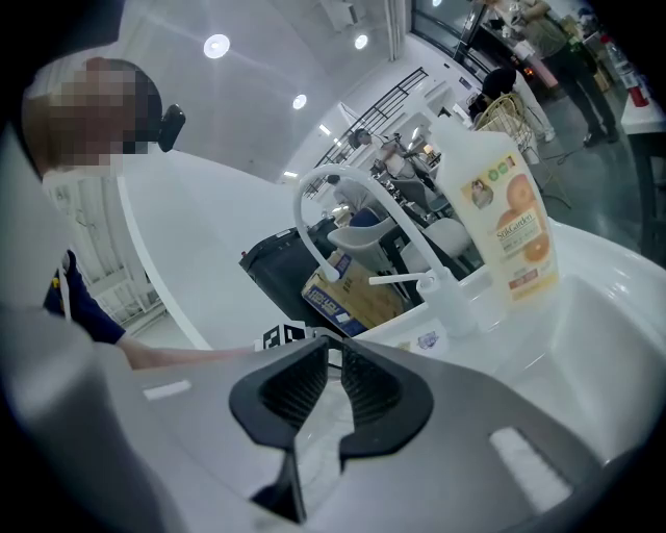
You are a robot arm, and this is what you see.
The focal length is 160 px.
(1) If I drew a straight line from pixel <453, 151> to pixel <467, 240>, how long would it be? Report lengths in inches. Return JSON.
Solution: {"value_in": 18.2}
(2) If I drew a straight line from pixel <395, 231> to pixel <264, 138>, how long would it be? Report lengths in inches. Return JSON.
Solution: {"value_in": 214.5}
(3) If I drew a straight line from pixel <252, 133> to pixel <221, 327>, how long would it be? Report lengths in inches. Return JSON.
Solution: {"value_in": 208.3}
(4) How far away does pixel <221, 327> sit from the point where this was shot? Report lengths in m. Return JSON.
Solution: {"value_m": 0.339}
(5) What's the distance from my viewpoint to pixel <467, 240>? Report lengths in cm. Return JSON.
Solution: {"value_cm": 45.3}
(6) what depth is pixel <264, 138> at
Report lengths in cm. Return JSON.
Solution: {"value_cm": 380.8}
